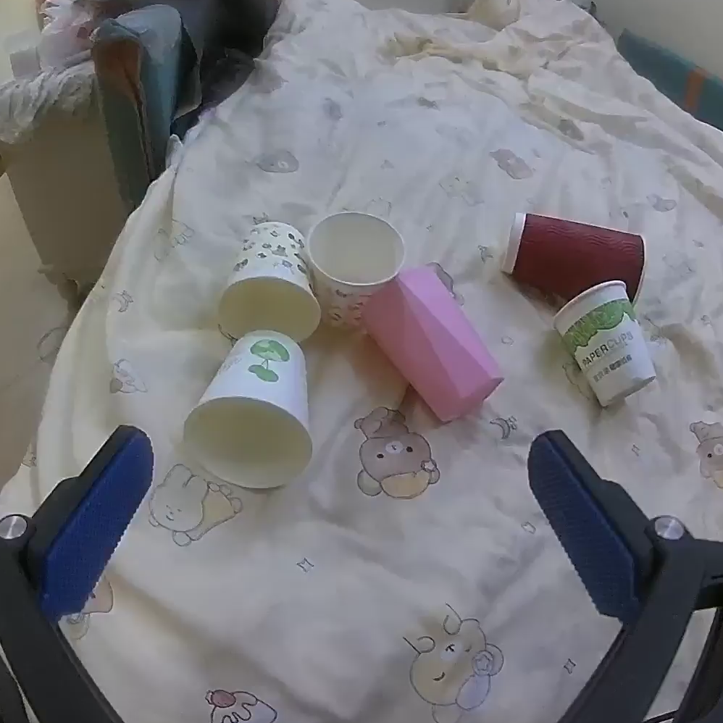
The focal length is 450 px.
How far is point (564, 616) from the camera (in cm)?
18.5
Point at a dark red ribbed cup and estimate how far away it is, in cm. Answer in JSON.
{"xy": [579, 261], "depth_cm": 34.6}
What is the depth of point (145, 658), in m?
0.136
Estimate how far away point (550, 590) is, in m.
0.199
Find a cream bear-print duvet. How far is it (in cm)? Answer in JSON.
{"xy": [337, 565], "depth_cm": 21.1}
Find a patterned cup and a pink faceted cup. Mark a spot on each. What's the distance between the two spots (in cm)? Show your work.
Patterned cup: at (272, 282), depth ≈ 28.9 cm
Pink faceted cup: at (431, 344), depth ≈ 28.2 cm
Difference in the image plane ≈ 11.0 cm
Depth difference = 28.9 − 28.2 = 0.7 cm
Total distance = √(difference in the image plane² + depth difference²) = √(11.0² + 0.7²) = 11.0 cm
